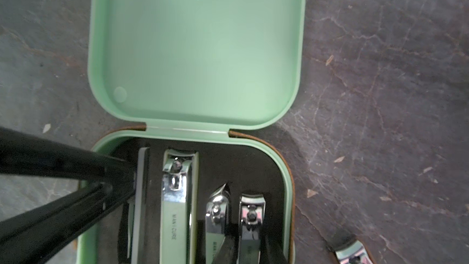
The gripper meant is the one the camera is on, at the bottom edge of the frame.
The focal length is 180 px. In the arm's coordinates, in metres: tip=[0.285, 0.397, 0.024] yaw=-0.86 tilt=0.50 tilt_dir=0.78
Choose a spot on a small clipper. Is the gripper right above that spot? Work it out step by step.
Small clipper: at (249, 214)
Spot straight below the gripper: (252, 249)
Gap right in the picture ≈ -0.001 m
Gap up in the picture ≈ 0.018 m
Picture right, in the arm's axes = (cos(yaw), sin(yaw)) = (cos(-0.86), sin(-0.86)) = (0.652, -0.758)
Picture up, in the arm's axes = (-sin(yaw), cos(yaw)) = (0.758, 0.652)
Move = gap right × picture right + gap up × picture up = -0.001 × (0.652, -0.758) + 0.018 × (0.758, 0.652) = (0.013, 0.012) m
Goal = tip + move = (0.285, 0.397) + (0.013, 0.012) = (0.298, 0.409) m
Distance to move = √(0.013² + 0.012²) = 0.018 m
Lined up (within 0.02 m)? 0.018 < 0.02, so yes
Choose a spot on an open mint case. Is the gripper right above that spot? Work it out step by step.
Open mint case: at (192, 58)
Spot straight below the gripper: (252, 249)
Gap right in the picture ≈ -0.036 m
Gap up in the picture ≈ 0.099 m
Picture right, in the arm's axes = (cos(yaw), sin(yaw)) = (cos(-0.86), sin(-0.86)) = (0.652, -0.758)
Picture up, in the arm's axes = (-sin(yaw), cos(yaw)) = (0.758, 0.652)
Move = gap right × picture right + gap up × picture up = -0.036 × (0.652, -0.758) + 0.099 × (0.758, 0.652) = (0.052, 0.092) m
Goal = tip + move = (0.285, 0.397) + (0.052, 0.092) = (0.337, 0.489) m
Distance to move = √(0.052² + 0.092²) = 0.106 m
Lined up (within 0.02 m)? 0.106 ≥ 0.02, so no
